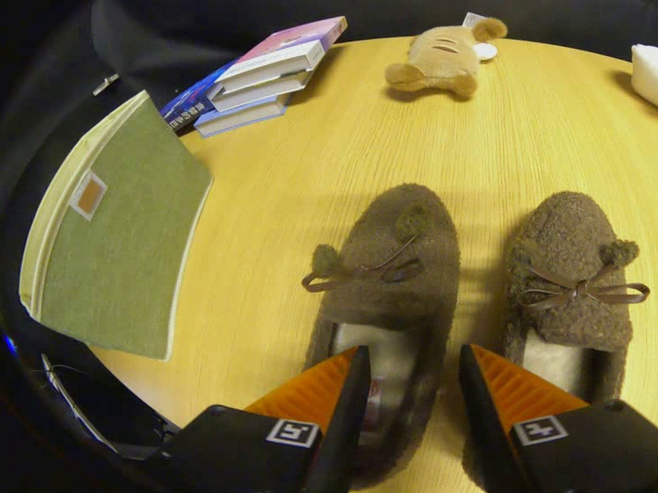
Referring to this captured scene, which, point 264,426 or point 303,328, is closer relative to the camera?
point 264,426

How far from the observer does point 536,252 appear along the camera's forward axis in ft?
0.441

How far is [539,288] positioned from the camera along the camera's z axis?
12.2cm

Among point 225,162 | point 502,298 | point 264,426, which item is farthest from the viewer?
point 225,162

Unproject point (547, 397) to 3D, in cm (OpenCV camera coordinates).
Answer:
(7.2, 6.6, 7.2)

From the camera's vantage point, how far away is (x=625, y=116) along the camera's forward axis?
0.204 metres

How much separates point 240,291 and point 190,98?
0.409m

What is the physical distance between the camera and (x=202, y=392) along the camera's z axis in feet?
0.810

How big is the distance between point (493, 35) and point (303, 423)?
54.5 centimetres

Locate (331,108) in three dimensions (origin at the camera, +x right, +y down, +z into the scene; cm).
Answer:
(-0.9, -22.0, 38.0)

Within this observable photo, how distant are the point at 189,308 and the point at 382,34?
71.6cm

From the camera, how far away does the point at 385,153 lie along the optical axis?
298 mm

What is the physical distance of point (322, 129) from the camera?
36.0 cm

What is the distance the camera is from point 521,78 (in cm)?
29.8

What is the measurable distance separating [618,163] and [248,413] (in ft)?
1.239

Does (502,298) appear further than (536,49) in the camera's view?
No

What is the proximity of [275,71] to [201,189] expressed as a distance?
0.668ft

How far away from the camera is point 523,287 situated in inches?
5.10

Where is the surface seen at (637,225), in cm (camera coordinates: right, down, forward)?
(26.7, -1.9, 15.5)

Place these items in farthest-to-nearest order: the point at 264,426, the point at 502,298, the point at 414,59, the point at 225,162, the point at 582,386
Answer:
the point at 225,162 → the point at 414,59 → the point at 502,298 → the point at 582,386 → the point at 264,426

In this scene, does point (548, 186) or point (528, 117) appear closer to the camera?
point (548, 186)

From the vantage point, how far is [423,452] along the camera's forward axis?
0.156 meters

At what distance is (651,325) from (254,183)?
43.7cm
